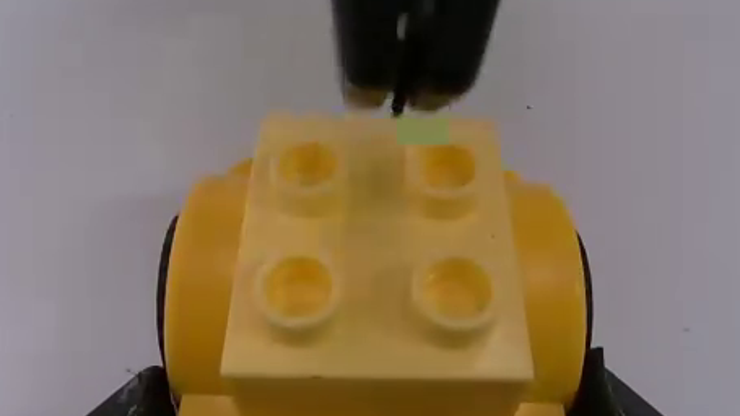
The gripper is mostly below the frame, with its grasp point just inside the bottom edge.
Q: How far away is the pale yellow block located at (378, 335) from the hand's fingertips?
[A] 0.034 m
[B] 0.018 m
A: A
